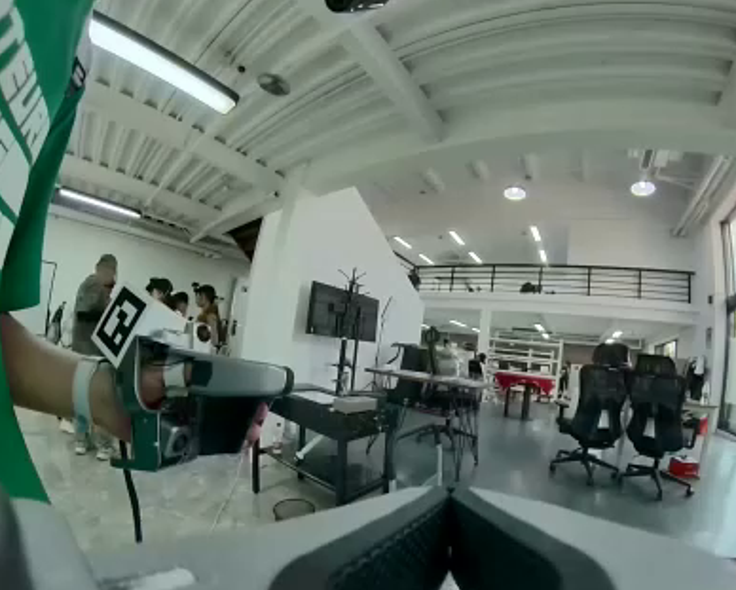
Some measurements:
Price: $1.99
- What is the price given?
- $1.99
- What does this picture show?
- It shows a bright, open workspace with office chairs, tables and a group of people, with someone's arm and a handheld device in the foreground.
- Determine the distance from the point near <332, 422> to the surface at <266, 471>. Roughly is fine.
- roughly 1.4 m
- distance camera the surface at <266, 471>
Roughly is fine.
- roughly 2.3 m
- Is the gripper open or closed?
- It looks closed.
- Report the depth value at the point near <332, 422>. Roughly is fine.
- roughly 1.5 m
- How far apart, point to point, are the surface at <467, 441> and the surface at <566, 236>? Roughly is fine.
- roughly 6.2 m
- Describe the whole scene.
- A large white room with a ribbed ceiling and a railed upper level holds black office chairs, tables and a dark wall-mounted screen. A person in green reaches in from the left, with a device bearing a black-and-white square marker by their hand. Several people stand in the background on the left.
